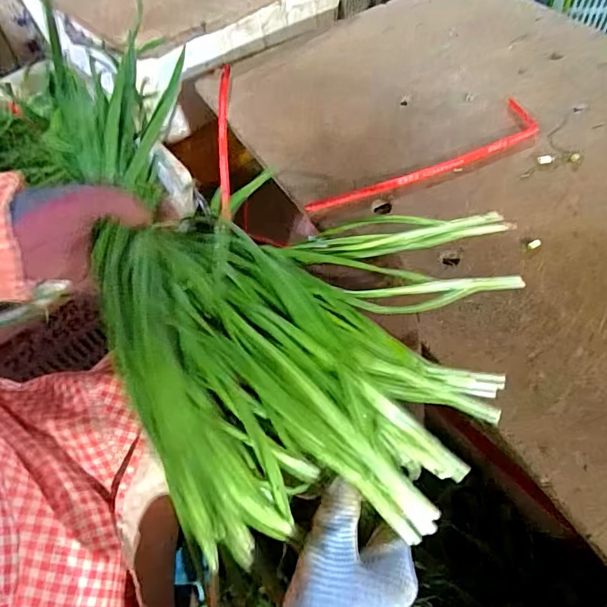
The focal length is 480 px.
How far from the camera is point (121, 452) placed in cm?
35.3

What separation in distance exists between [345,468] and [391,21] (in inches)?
27.91

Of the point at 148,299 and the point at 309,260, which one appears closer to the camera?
the point at 148,299

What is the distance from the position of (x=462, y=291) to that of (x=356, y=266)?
81 millimetres

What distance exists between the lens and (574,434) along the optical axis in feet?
1.198

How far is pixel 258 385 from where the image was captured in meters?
0.304

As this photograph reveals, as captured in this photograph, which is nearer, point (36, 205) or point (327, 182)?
point (36, 205)

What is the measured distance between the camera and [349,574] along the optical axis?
0.273m

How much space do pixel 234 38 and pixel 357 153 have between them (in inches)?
19.35

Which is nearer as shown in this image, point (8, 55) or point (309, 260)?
point (309, 260)

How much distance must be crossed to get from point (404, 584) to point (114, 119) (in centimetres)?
38.2

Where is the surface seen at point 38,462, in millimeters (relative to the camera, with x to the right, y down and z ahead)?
(-182, 110, 335)

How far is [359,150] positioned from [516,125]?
0.620 feet

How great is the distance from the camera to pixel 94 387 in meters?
0.363

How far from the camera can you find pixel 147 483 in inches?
13.77

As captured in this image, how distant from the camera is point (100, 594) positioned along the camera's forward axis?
0.965ft

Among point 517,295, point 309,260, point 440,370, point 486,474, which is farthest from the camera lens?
point 486,474

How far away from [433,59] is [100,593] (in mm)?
707

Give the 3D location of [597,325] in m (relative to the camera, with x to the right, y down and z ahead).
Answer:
(0.261, 0.020, 0.411)

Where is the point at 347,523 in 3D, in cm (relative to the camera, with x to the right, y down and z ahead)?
(2.7, 13.2, 28.6)

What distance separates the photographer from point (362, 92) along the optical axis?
0.634 meters

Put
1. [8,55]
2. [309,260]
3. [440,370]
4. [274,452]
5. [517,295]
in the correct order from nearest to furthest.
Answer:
[274,452], [440,370], [309,260], [517,295], [8,55]

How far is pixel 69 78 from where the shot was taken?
0.363m
